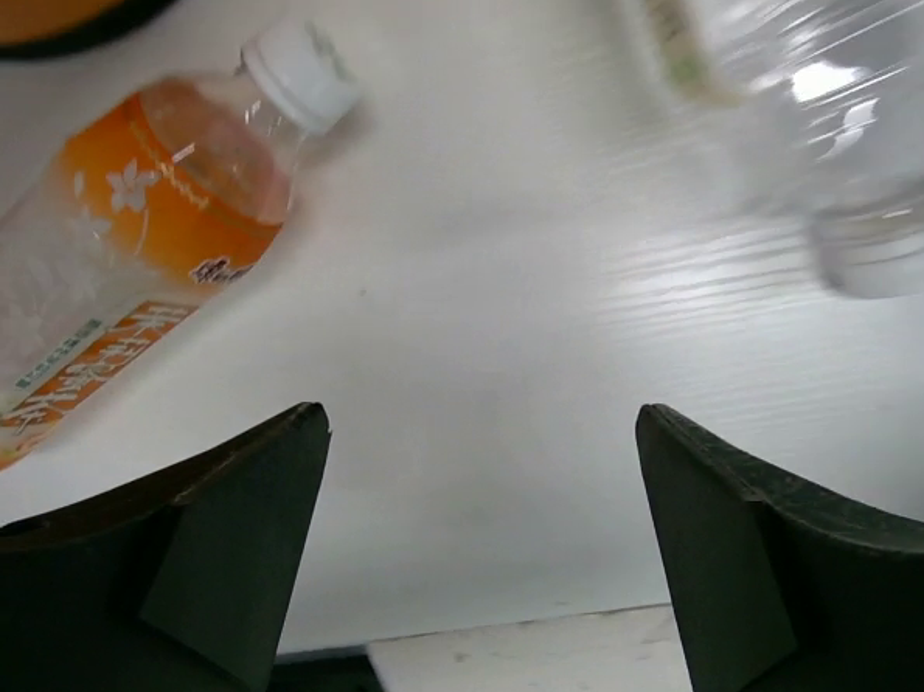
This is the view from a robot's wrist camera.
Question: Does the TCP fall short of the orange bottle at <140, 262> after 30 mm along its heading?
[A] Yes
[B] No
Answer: A

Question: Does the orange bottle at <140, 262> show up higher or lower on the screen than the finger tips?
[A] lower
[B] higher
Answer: B

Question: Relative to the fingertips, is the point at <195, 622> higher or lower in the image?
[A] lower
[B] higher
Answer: A

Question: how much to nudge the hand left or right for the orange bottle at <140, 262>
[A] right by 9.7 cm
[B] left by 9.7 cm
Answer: B

